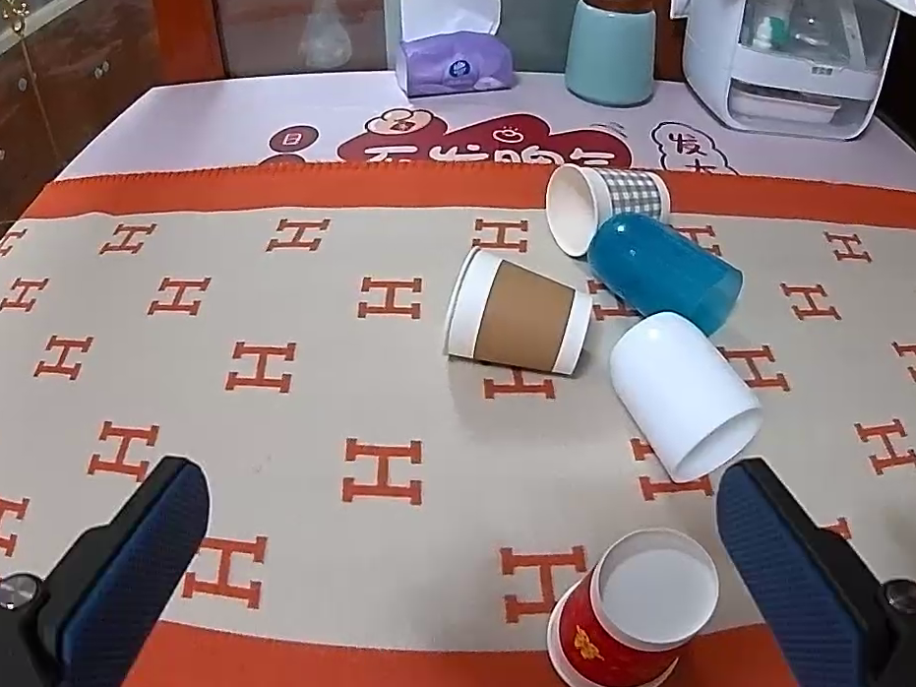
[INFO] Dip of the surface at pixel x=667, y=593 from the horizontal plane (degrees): 2
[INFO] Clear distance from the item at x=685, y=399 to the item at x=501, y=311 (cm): 1.9
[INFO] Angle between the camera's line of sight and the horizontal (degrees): 47
